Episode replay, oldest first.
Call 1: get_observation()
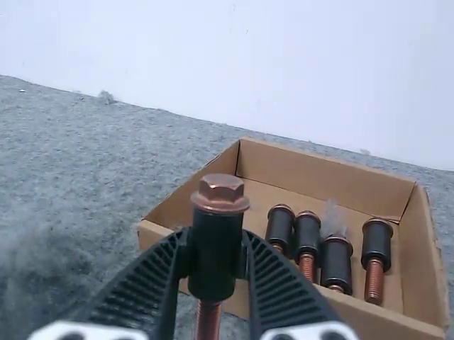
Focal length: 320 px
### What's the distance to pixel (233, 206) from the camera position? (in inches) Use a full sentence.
The camera is separated from pixel (233, 206) by 4.1in.

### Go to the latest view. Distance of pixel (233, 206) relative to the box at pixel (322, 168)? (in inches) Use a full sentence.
The distance from the box at pixel (322, 168) to pixel (233, 206) is 7.4in.

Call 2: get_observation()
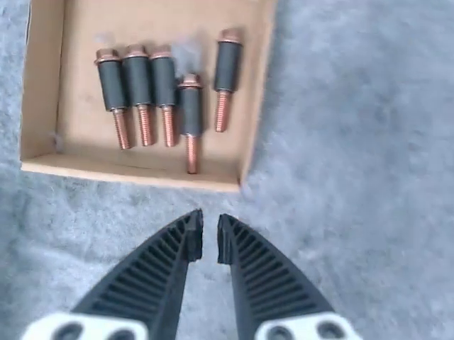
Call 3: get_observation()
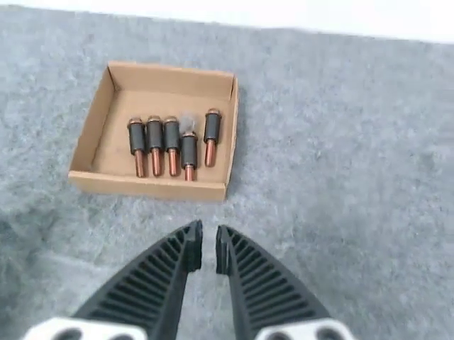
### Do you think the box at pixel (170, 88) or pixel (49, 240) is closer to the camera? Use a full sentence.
The box at pixel (170, 88) and pixel (49, 240) differ in depth, and the closer of them is pixel (49, 240).

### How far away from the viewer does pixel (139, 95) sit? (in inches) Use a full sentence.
The camera is separated from pixel (139, 95) by 16.0in.

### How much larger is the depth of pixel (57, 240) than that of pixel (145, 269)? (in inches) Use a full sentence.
Along the optical axis, pixel (57, 240) lies beyond pixel (145, 269) by 8.5in.

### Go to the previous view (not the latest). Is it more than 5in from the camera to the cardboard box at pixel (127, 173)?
Yes

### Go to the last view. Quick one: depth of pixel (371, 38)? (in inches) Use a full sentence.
Measured from the camera, pixel (371, 38) is 19.7in away.

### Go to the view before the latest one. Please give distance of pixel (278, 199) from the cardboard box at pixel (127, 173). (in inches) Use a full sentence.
In the real scene, pixel (278, 199) and the cardboard box at pixel (127, 173) are separated by 4.8in, point to point.

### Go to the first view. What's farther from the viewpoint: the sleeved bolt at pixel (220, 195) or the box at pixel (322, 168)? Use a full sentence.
Comparing the box at pixel (322, 168) and the sleeved bolt at pixel (220, 195), the more distant object is the box.

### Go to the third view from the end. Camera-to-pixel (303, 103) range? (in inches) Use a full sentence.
Looking through the camera, pixel (303, 103) is about 16.4in away.

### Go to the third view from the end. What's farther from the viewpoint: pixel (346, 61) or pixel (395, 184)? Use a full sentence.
Of the two, pixel (346, 61) and pixel (395, 184), the farther is pixel (346, 61).

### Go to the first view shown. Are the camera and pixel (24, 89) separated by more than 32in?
No

